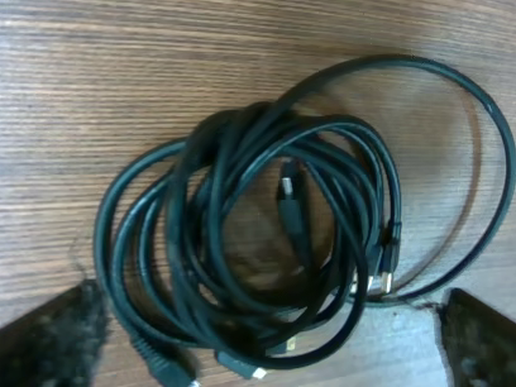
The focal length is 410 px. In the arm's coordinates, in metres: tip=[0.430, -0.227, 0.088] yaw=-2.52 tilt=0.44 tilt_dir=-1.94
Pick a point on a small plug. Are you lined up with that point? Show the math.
Small plug: at (243, 368)
Spot straight below the gripper: (210, 210)
Gap right in the image ≈ 0.015 m
Gap up in the image ≈ -0.082 m
Image right, in the arm's axes = (cos(yaw), sin(yaw)) = (cos(-2.52), sin(-2.52)) = (-0.813, -0.582)
Image up, in the arm's axes = (-sin(yaw), cos(yaw)) = (0.582, -0.813)
Move = gap right × image right + gap up × image up = 0.015 × (-0.813, -0.582) + (-0.082) × (0.582, -0.813) = (-0.060, 0.058) m
New position = tip + move = (0.430, -0.227) + (-0.060, 0.058) = (0.370, -0.169) m
Distance to move = √((-0.060)² + 0.058²) = 0.083 m
Lined up (within 0.02 m)? 0.083 ≥ 0.02, so no
